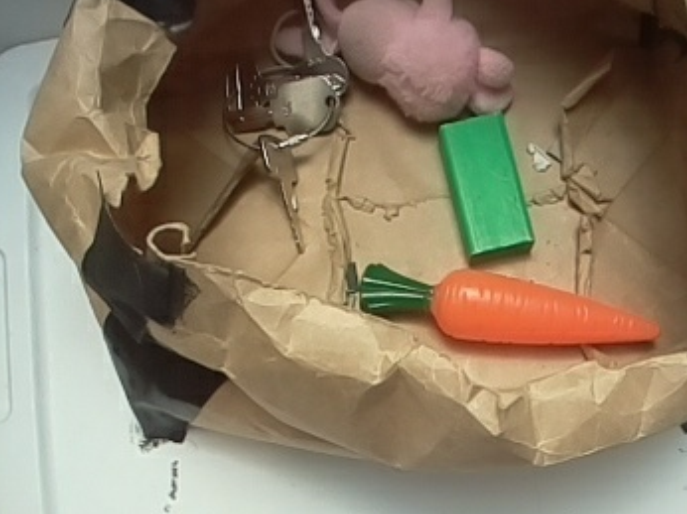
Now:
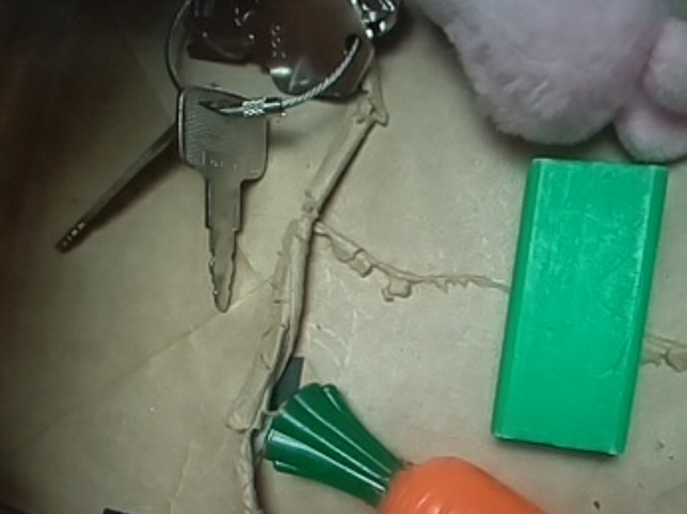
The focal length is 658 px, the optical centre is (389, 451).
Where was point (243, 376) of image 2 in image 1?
[327, 278]
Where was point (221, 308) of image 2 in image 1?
[300, 251]
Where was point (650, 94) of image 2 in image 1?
[482, 82]
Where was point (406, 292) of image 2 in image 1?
[396, 213]
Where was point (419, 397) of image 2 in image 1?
[424, 260]
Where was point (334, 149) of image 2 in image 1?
[334, 156]
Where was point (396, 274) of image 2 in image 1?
[388, 206]
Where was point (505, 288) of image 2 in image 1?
[445, 196]
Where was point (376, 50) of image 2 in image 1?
[341, 103]
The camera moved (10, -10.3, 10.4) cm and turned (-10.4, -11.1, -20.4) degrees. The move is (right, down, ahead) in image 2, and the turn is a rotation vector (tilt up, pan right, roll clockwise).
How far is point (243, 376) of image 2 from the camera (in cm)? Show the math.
Same point in image 1: (327, 278)
Lens distortion: small
Corrected for the turn = (327, 278) rotated by (10.4, 11.1, 20.4) degrees = (545, 154)
Disparity in x = 545 - 243 = 302 px
Pixels from centre = 545 - 389 = 156 px
Depth = (focal length · move right - pixels from centre · move ahead) / disparity = (658 · 10 - 156 · 10.4) / 302 = (6580 - 1622.4) / 302 = 4957.6 / 302 = 16.4 cm
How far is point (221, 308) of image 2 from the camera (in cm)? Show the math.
Same point in image 1: (300, 251)
Lens distortion: small
Corrected for the turn = (300, 251) rotated by (10.4, 11.1, 20.4) degrees = (528, 115)
Disparity in x = 528 - 221 = 307 px
Pixels from centre = 528 - 389 = 139 px
Depth = (focal length · move right - pixels from centre · move ahead) / disparity = (658 · 10 - 139 · 10.4) / 307 = (6580 - 1445.6) / 307 = 5134.4 / 307 = 16.7 cm
